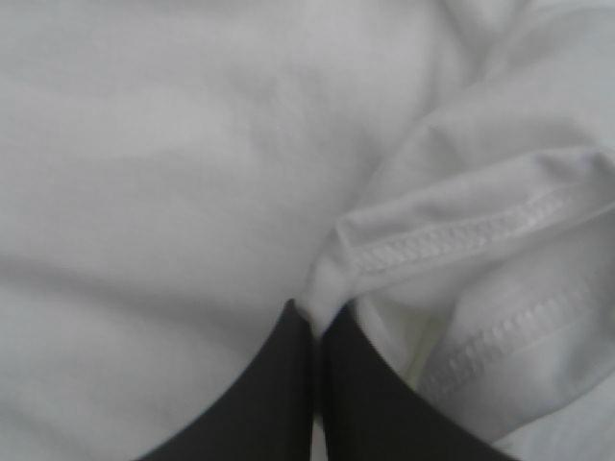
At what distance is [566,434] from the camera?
0.492 feet

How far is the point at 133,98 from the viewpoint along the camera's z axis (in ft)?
0.519

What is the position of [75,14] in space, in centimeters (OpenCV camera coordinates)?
(-7.6, -6.3, 15.7)

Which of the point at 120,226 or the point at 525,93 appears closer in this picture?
the point at 525,93

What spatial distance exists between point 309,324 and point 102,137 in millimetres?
104

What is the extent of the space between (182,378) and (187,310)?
0.029 m

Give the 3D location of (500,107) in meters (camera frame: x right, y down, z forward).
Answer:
(0.054, -0.028, 0.133)

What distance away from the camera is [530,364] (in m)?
0.134

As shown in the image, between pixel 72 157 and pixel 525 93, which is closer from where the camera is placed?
pixel 525 93

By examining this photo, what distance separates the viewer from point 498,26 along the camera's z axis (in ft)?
0.447

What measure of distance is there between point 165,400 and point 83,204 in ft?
0.263

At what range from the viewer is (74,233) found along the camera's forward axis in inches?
6.71

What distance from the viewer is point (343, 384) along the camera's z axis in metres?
0.080

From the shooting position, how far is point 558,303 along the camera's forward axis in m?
0.137

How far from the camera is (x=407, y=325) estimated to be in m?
0.143

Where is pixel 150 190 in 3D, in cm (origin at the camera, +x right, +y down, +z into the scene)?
(-5.3, -0.6, 16.0)

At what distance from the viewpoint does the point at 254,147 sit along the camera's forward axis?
151 millimetres

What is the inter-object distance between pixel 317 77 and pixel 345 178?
1.25 inches

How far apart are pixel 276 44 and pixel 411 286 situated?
3.28 inches

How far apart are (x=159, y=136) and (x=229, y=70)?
3.1 cm
